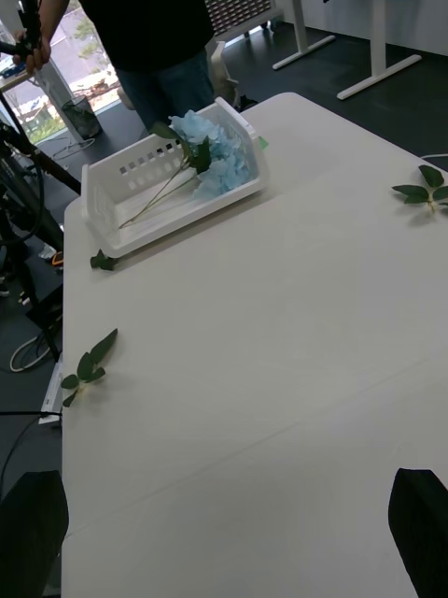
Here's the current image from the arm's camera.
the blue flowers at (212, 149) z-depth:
72.6 cm
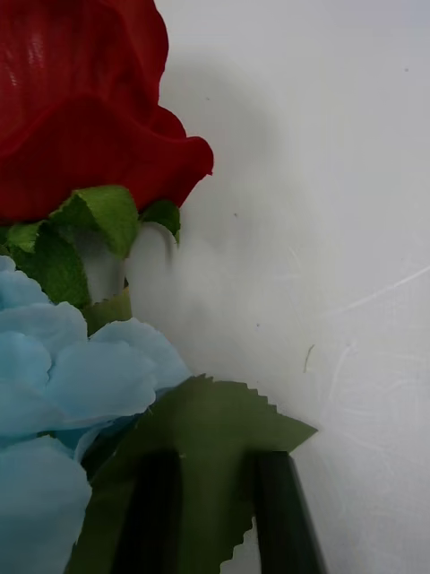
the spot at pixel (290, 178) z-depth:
11.6 cm
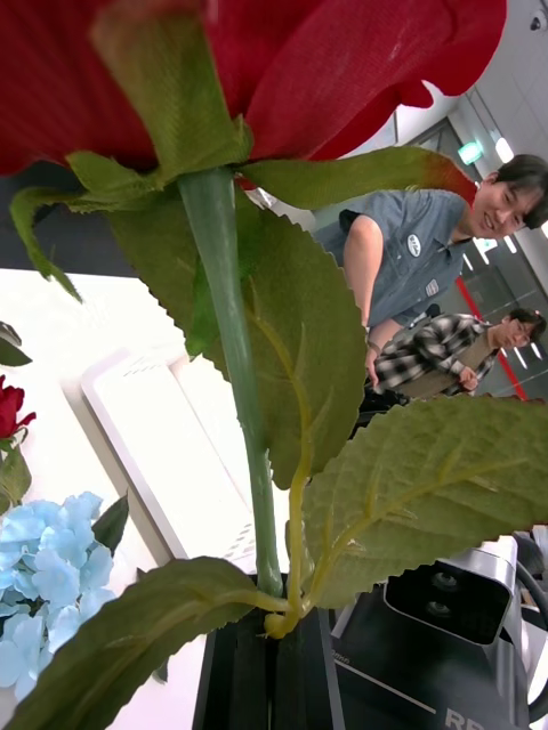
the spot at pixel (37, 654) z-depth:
35.9 cm
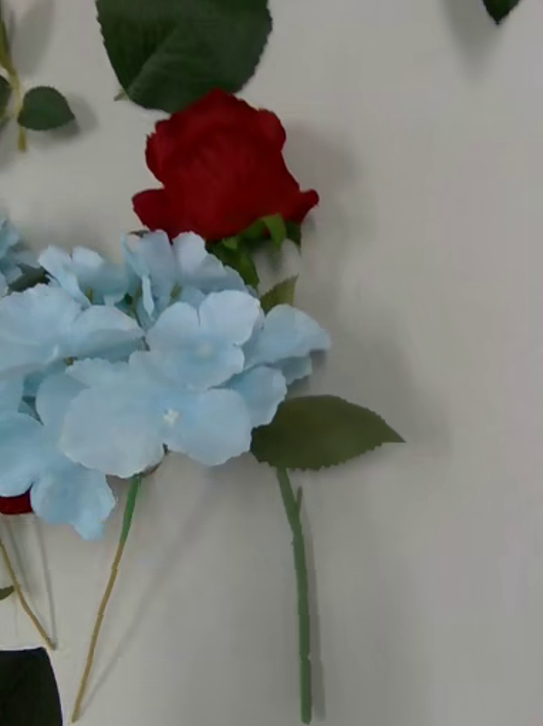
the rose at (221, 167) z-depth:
26.4 cm
